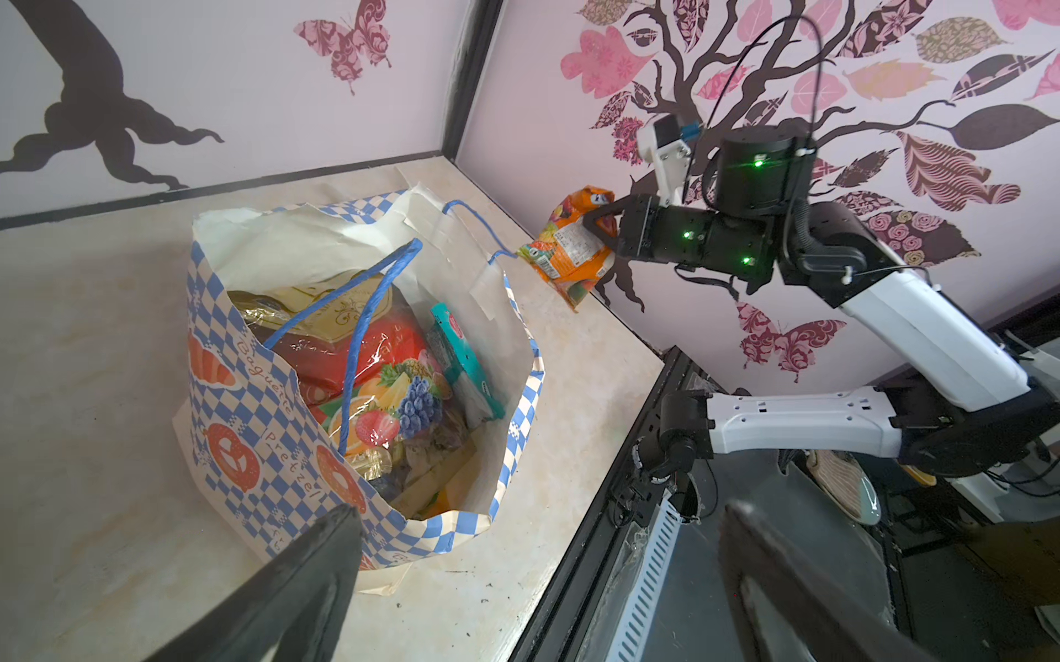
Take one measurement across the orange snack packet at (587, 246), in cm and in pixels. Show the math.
Real size ≈ 9.6 cm
Opposite edges: (551, 214), (610, 267)
Apparent size = √((610 - 551)² + (267 - 214)²) = 79 px
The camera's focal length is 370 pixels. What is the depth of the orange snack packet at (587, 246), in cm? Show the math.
Distance = focal length · real size / apparent size = 370 · 9.6 / 79 = 45.0 cm
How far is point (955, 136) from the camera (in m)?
0.500
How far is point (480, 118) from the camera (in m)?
0.900
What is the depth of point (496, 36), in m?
0.800
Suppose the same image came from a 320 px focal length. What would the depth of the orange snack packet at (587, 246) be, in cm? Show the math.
Distance = focal length · real size / apparent size = 320 · 9.6 / 79 = 38.9 cm
